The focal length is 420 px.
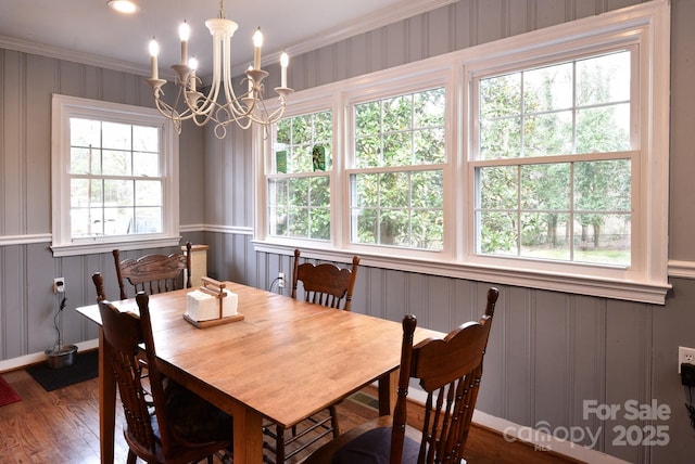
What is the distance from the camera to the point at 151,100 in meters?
3.96

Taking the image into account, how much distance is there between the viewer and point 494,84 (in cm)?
240

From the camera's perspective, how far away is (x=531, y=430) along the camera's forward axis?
7.39 feet

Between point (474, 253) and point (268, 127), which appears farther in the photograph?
point (268, 127)

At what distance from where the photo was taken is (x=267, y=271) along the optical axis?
372cm

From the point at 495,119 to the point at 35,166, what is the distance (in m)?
3.47

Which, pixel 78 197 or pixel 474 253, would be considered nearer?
pixel 474 253

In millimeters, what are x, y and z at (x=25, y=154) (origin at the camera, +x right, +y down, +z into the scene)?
(-2523, -608, 3266)

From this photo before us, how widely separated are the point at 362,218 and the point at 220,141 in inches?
75.6

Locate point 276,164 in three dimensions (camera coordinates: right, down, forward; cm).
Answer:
(-63, -60, 367)

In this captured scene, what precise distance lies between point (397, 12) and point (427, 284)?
174cm

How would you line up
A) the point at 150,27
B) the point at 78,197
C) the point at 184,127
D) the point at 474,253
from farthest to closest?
1. the point at 184,127
2. the point at 78,197
3. the point at 150,27
4. the point at 474,253

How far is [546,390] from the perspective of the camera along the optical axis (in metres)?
2.20

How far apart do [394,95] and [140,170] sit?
2.57 metres

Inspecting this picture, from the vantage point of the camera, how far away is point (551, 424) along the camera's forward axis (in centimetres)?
219

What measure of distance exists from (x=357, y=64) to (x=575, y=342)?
222 cm

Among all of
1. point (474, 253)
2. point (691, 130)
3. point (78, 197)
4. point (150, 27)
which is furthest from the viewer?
point (78, 197)

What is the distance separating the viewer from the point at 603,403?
2035 millimetres

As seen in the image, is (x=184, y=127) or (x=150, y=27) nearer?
(x=150, y=27)

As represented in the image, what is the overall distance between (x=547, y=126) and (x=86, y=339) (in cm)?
395

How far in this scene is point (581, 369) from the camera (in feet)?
6.84

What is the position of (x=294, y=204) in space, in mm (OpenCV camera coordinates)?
(-448, -236, 3549)

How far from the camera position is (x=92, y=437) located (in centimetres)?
233
